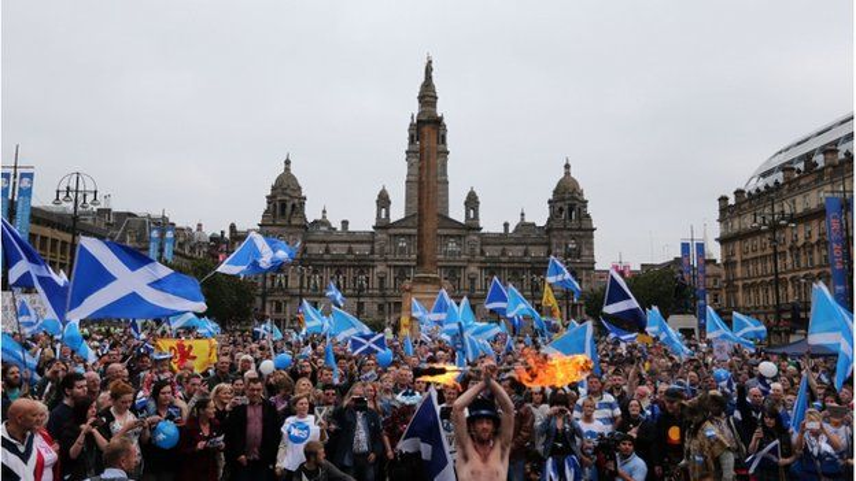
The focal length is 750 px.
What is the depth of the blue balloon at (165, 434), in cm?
705.1
